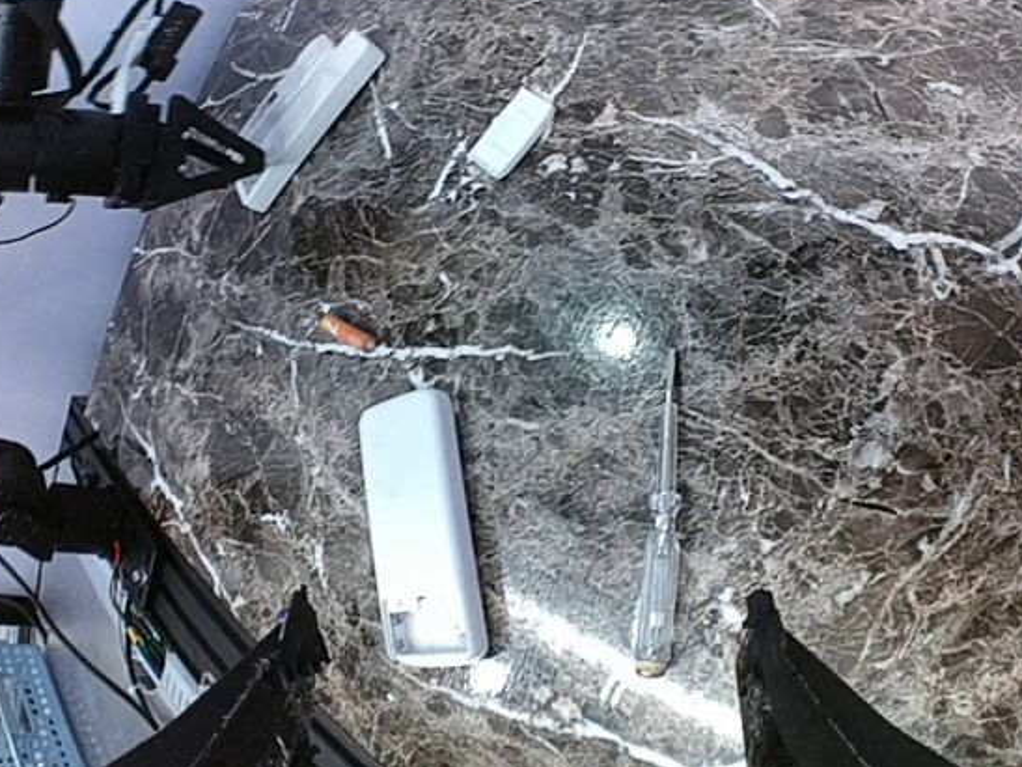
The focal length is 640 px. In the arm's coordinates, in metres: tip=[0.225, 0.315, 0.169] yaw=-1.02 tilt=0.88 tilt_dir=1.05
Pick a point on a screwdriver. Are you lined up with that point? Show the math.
Screwdriver: at (661, 558)
Spot straight below the gripper: (733, 573)
Error right in the image ≈ -0.027 m
Error up in the image ≈ 0.007 m
Image right, in the arm's axes = (cos(yaw), sin(yaw)) = (cos(-1.02), sin(-1.02)) = (0.523, -0.852)
Image up, in the arm's axes = (-sin(yaw), cos(yaw)) = (0.852, 0.523)
Move = error right * image right + error up * image up = -0.027 * (0.523, -0.852) + 0.007 * (0.852, 0.523) = (-0.008, 0.027) m
Goal = tip + move = (0.225, 0.315) + (-0.008, 0.027) = (0.217, 0.342) m
Length of the move = sqrt((-0.008)^2 + 0.027^2) = 0.028 m
Lined up (within 0.02 m)? 0.028 >= 0.02, so no
